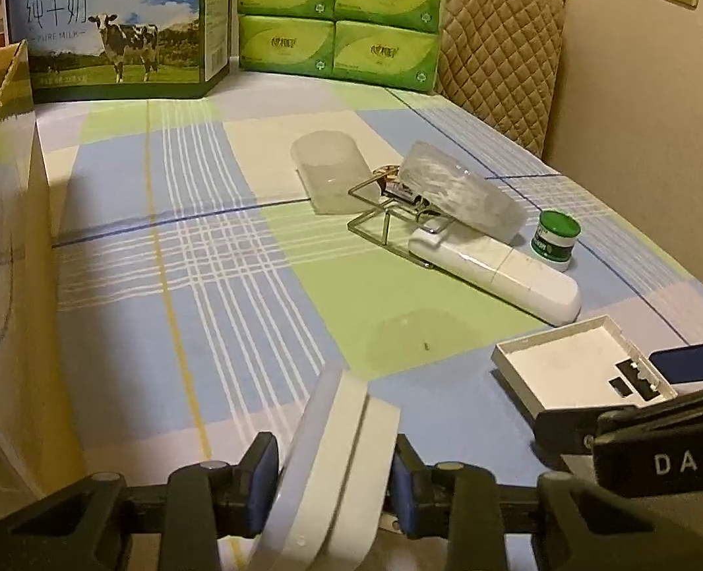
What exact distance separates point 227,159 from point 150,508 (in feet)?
1.180

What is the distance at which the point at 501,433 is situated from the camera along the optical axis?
0.212 meters

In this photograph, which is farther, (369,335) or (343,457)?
(369,335)

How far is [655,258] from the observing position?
35.8cm

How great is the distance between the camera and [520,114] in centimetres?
89.2

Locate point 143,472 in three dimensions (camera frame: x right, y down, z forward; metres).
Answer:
(-0.085, 0.075, 0.178)

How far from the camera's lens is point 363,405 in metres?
0.131

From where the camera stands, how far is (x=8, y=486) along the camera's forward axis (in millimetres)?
83

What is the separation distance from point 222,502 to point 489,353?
0.188 meters

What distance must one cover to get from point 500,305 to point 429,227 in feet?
0.220

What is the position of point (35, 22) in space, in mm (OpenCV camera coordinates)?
(-376, -331, 445)

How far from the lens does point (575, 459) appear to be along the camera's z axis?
193 millimetres

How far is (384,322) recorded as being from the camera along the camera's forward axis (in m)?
0.265

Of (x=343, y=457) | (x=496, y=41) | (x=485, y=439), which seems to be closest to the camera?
(x=343, y=457)

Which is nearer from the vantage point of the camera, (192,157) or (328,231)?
(328,231)

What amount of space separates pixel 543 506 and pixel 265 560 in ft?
0.209

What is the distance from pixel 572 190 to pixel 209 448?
1.311 ft

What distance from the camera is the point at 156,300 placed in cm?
26.0

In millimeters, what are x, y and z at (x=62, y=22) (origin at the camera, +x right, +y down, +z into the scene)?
(-337, -322, 451)

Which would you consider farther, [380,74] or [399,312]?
[380,74]

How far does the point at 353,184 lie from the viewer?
0.370 metres

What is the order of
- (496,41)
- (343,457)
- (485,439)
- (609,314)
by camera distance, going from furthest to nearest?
(496,41) > (609,314) > (485,439) > (343,457)
